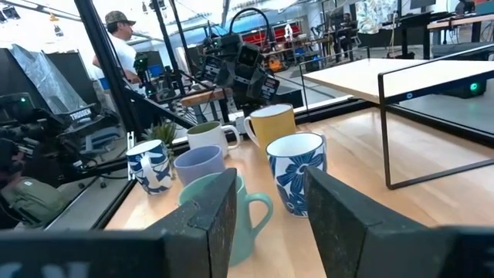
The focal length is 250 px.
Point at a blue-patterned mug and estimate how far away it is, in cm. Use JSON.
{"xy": [292, 157], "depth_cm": 33.2}
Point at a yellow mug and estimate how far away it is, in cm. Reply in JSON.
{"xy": [272, 119], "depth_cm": 57.5}
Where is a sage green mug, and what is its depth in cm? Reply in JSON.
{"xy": [245, 234], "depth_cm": 31.9}
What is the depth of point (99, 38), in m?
0.755
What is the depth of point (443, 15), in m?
3.267
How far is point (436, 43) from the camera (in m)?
3.264
